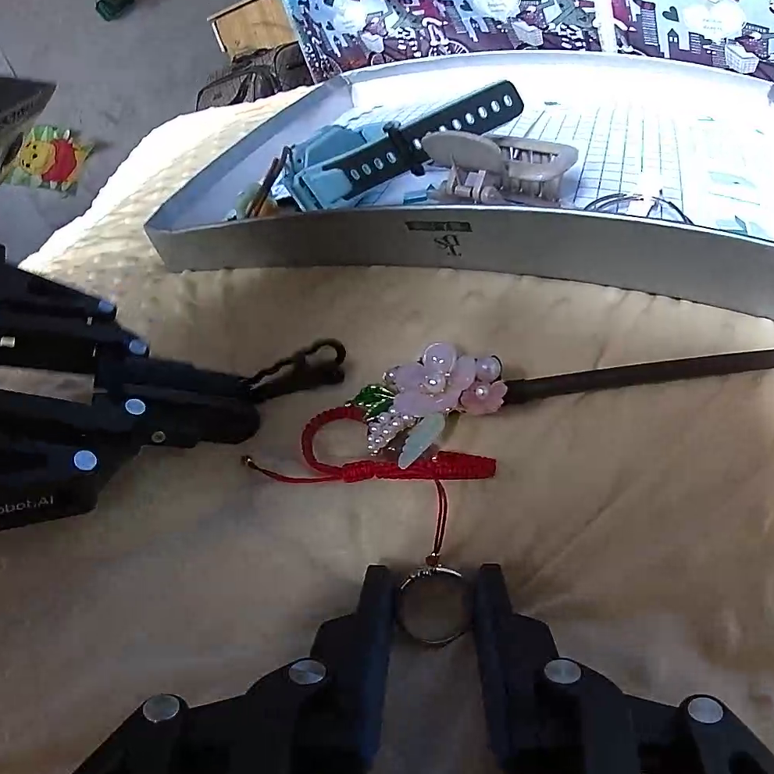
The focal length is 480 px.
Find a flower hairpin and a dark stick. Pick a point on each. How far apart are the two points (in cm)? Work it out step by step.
Flower hairpin: at (415, 395), depth ~ 13.6 cm
Dark stick: at (697, 367), depth ~ 12.5 cm
Offset in the image plane ~ 8.4 cm
Depth offset = 13.6 - 12.5 = 1.1 cm
Distance = sqrt(offset in the image plane**2 + depth offset**2) = sqrt(8.4**2 + 1.1**2) = 8.5 cm
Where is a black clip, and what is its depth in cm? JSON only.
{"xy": [294, 374], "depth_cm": 16.0}
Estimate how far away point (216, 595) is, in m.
0.121
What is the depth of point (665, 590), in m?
0.099
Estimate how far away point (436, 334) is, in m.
0.155
